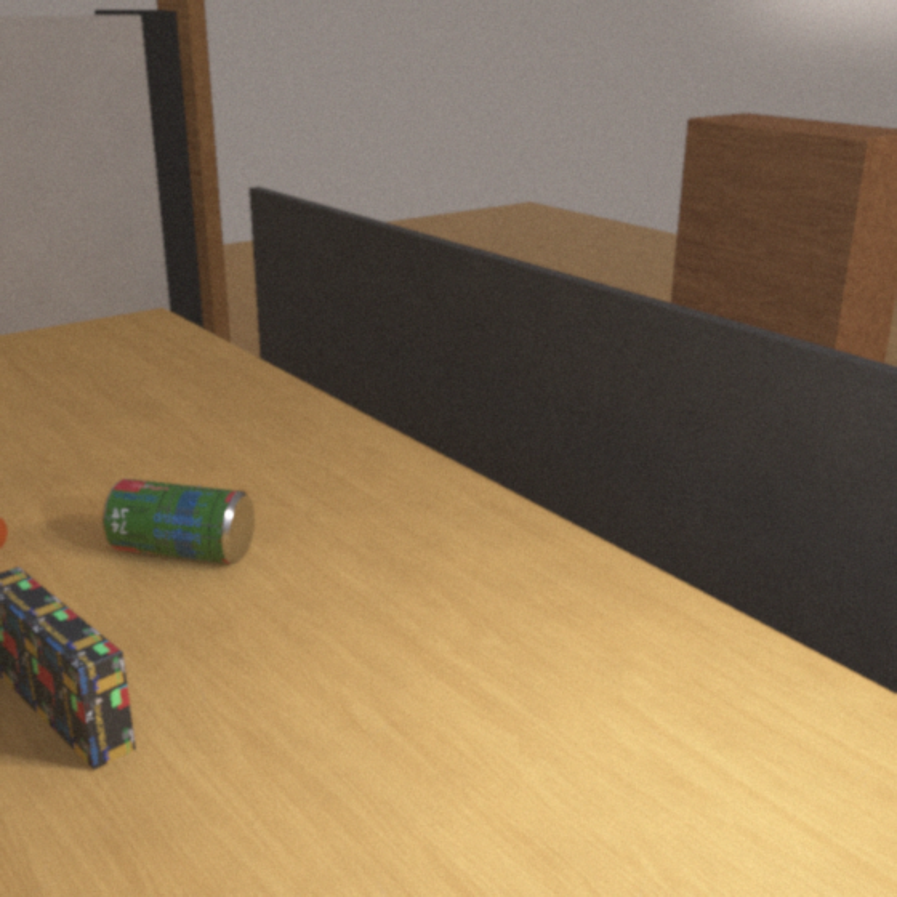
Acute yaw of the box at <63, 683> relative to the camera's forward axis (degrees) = 45°
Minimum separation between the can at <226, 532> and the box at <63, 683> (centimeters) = 14.7 cm
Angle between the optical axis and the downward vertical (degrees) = 67°
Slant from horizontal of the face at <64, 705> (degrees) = 90°
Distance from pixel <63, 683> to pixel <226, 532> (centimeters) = 24.6 cm
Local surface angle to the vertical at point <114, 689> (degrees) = 0°
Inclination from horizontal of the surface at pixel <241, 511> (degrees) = 88°
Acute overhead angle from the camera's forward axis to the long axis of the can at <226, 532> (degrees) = 78°
